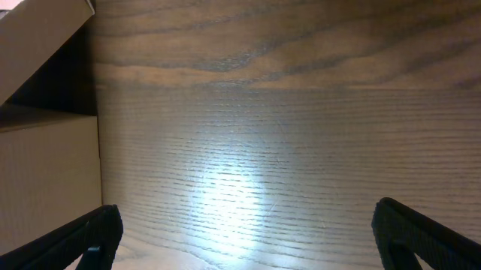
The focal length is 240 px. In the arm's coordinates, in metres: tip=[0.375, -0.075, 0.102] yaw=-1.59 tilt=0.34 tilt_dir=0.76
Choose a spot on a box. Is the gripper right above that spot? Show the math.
Box: pixel (50, 193)
Going straight down, the gripper lands at: (272, 151)
Offset right in the image ≈ -0.183 m
Offset up in the image ≈ -0.038 m
Image right, in the arm's axes = (cos(yaw), sin(yaw)) = (cos(-1.59), sin(-1.59)) = (-0.019, -1.000)
Image up, in the arm's axes = (-sin(yaw), cos(yaw)) = (1.000, -0.019)
Move = offset right · image right + offset up · image up = -0.183 · (-0.019, -1.000) + (-0.038) · (1.000, -0.019) = (-0.035, 0.184) m
New position = tip + move = (0.375, -0.075) + (-0.035, 0.184) = (0.340, 0.109) m
Length of the move = √((-0.035)² + 0.184²) = 0.187 m
Lined up (within 0.02 m)? 0.187 ≥ 0.02, so no
